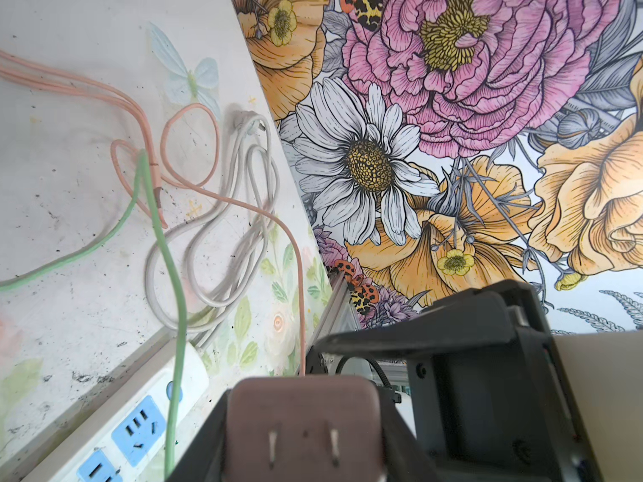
1. how far is the power strip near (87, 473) in front of gripper along the direction its pointing
The power strip: 4.3 cm.
2. How far apart sideways are the gripper tips and the power strip, and in what direction?
Estimate: 14.5 cm left.
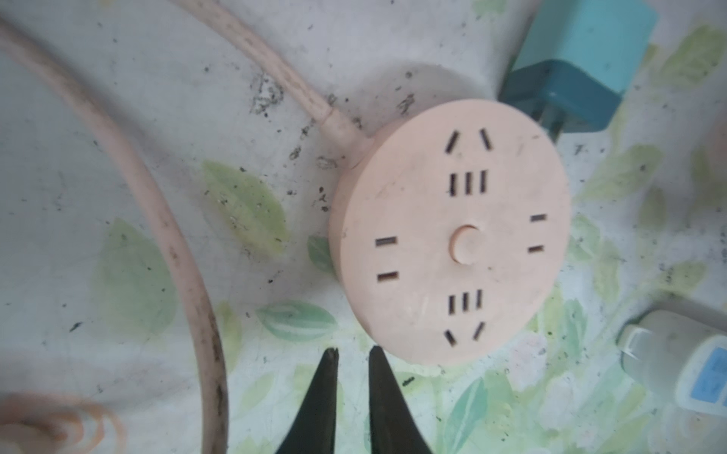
3. how far is the round pink power strip in front of gripper along the direction its pointing
The round pink power strip: 2.3 cm.
4. How far apart sideways are the gripper tips and the teal plug, and in what direction?
Estimate: 8.3 cm right.
